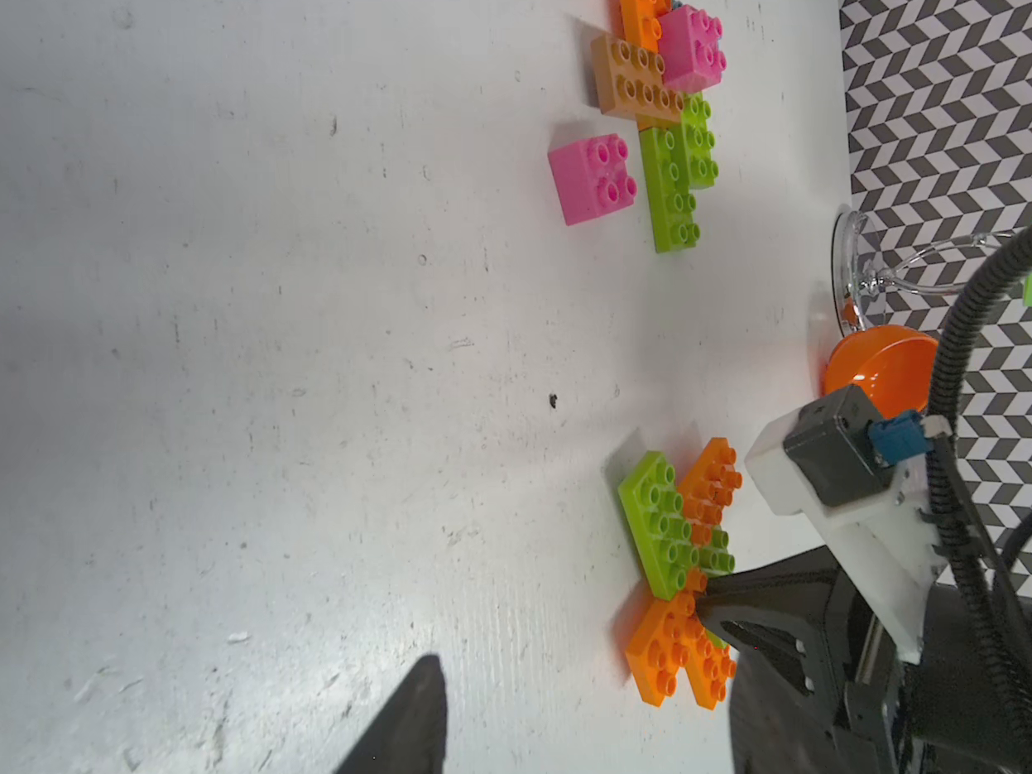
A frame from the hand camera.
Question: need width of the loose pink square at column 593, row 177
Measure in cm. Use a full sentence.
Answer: To grasp the loose pink square at column 593, row 177, the gripper must open about 3.7 centimeters.

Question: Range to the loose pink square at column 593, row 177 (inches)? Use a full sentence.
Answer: In camera coordinates, the loose pink square at column 593, row 177 has a depth of 9.8 inches.

